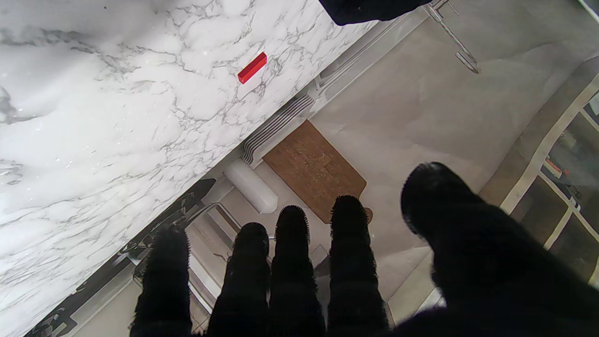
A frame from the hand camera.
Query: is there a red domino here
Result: Yes.
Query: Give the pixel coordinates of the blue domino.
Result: No blue domino visible.
